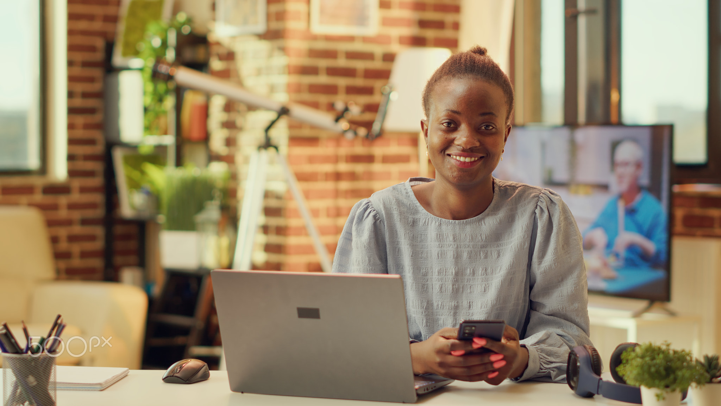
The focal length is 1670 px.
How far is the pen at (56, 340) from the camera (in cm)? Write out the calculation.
Edge pixels: (60, 320), (52, 355)
True span across the view: about 6.5 cm
Span in pixels = sqrt((60 - 52)^2 + (355 - 320)^2) = 36 px
Distance = focal length * true span / span in pixels = 1670 * 6.5 / 36 = 301.5 cm
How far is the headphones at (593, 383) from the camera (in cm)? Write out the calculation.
Edge pixels: (570, 388), (640, 388)
True span across the view: about 13.2 cm
Span in pixels = 640 - 570 = 70 px
Distance = focal length * true span / span in pixels = 1670 * 13.2 / 70 = 314.9 cm
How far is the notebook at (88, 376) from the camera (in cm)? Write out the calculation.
Edge pixels: (56, 371), (128, 373)
True span across the view: about 14.2 cm
Span in pixels = sqrt((128 - 56)^2 + (373 - 371)^2) = 72 px
Distance = focal length * true span / span in pixels = 1670 * 14.2 / 72 = 329.4 cm
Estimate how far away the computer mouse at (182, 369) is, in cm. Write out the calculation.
Edge pixels: (162, 375), (209, 375)
True span across the view: about 9.3 cm
Span in pixels = 209 - 162 = 47 px
Distance = focal length * true span / span in pixels = 1670 * 9.3 / 47 = 330.4 cm
